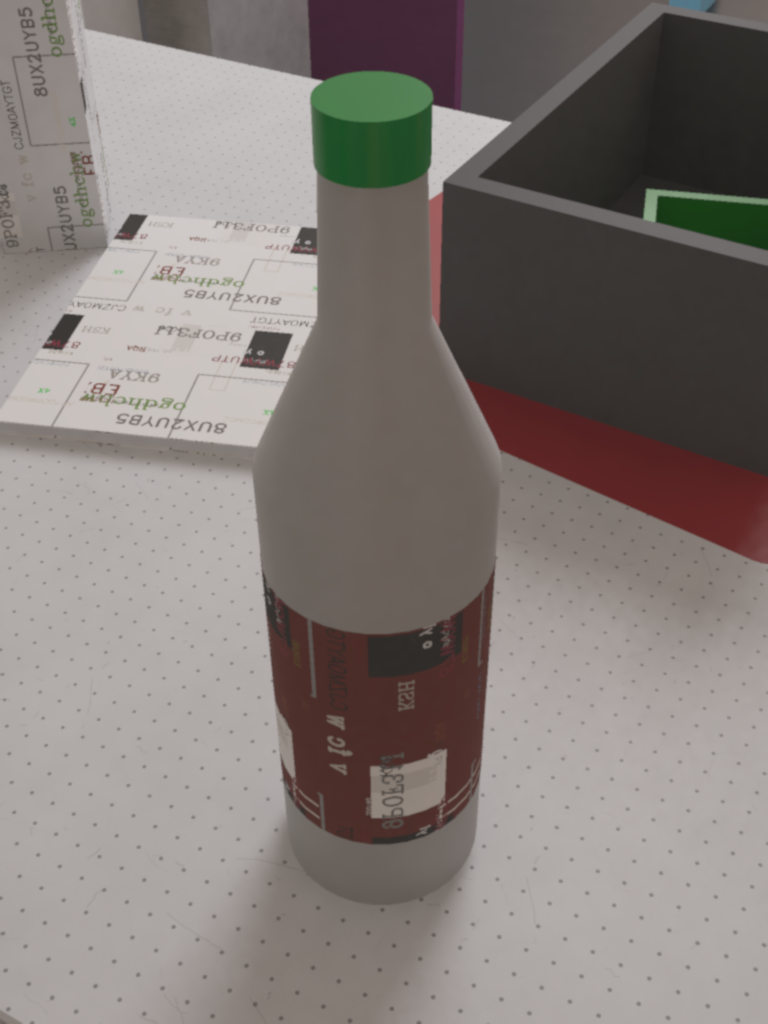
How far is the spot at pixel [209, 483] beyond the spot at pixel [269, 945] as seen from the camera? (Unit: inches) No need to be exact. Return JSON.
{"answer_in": 8}

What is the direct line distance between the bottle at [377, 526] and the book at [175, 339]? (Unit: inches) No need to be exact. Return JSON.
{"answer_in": 17}

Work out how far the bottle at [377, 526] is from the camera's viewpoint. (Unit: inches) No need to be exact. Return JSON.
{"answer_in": 14}

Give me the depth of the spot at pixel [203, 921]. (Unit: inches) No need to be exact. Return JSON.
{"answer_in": 19}

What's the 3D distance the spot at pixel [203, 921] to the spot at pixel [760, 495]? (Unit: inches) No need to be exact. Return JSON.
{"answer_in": 14}

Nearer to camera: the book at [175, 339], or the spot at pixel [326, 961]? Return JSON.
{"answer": "spot at pixel [326, 961]"}

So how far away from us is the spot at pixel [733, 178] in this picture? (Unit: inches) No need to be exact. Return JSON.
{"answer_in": 35}

